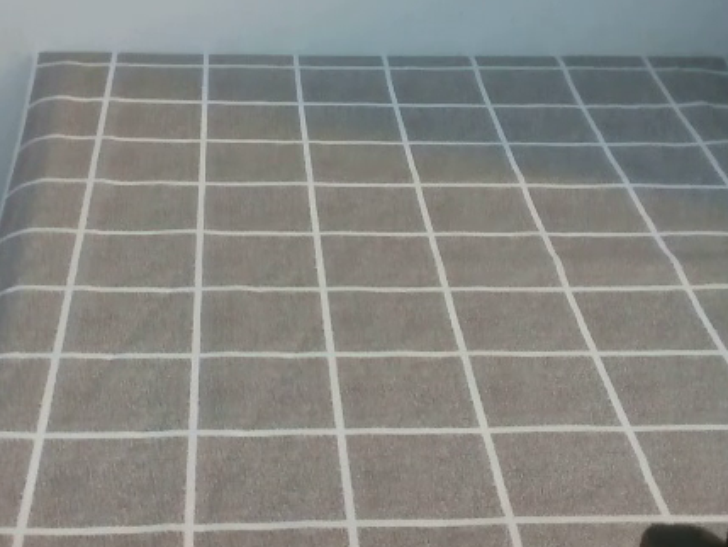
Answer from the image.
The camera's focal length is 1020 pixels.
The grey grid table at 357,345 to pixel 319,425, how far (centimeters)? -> 5 centimeters
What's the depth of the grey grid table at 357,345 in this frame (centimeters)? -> 37 centimeters
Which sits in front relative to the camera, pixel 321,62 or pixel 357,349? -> Pixel 357,349
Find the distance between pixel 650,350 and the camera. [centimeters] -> 38 centimeters
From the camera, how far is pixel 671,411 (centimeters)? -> 36 centimeters
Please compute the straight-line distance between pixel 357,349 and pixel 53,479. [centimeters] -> 12 centimeters
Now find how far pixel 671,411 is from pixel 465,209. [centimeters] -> 14 centimeters
